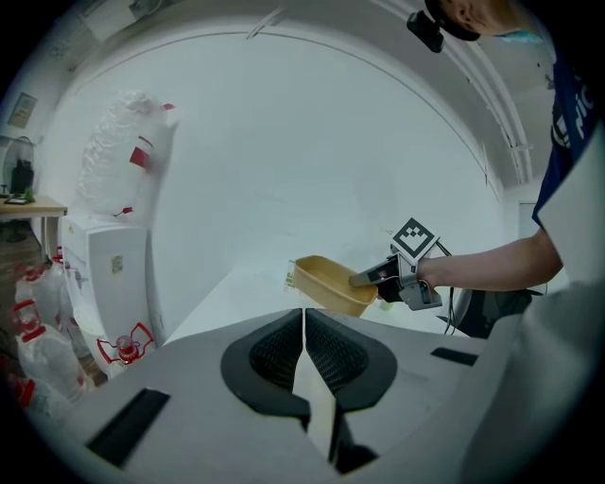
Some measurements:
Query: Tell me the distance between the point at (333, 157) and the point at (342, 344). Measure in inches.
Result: 25.3 inches.
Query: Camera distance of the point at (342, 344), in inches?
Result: 2.6 inches.
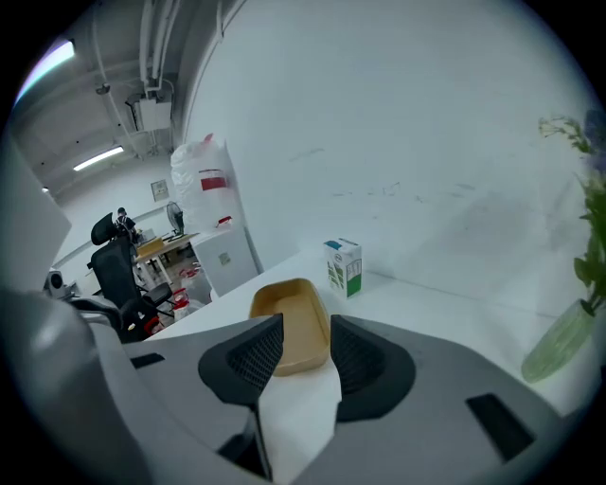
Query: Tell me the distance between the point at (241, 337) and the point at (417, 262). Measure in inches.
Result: 12.8 inches.
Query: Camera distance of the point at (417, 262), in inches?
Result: 9.9 inches.
